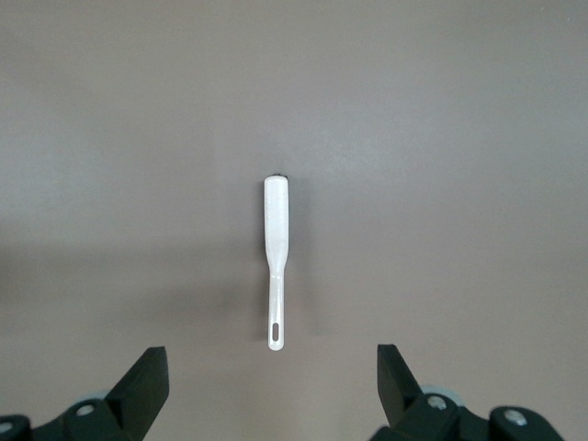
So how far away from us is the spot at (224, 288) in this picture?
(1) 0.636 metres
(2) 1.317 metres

(1)

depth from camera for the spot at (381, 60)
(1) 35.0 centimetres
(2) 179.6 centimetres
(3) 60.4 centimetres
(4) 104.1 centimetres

(3)

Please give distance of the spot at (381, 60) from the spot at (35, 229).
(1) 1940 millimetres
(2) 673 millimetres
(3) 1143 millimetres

(2)

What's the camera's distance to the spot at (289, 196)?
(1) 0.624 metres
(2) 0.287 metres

(1)

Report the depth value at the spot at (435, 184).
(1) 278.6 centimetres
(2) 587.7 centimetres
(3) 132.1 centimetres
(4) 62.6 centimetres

(4)

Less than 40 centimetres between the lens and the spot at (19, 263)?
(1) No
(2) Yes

(1)

